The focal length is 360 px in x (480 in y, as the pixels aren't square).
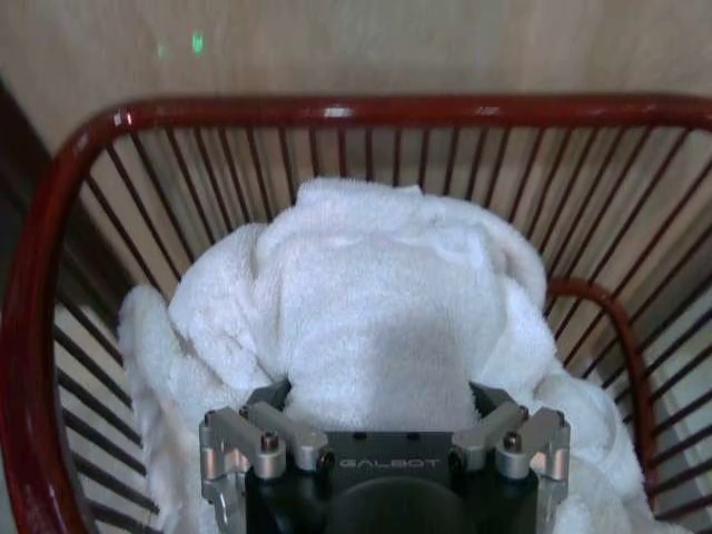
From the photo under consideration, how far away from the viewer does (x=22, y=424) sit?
0.425 feet

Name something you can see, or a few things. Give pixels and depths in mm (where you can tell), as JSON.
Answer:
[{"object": "towel", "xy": [378, 302]}, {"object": "hamper", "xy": [33, 335], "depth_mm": 147}]

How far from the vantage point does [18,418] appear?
0.427 feet
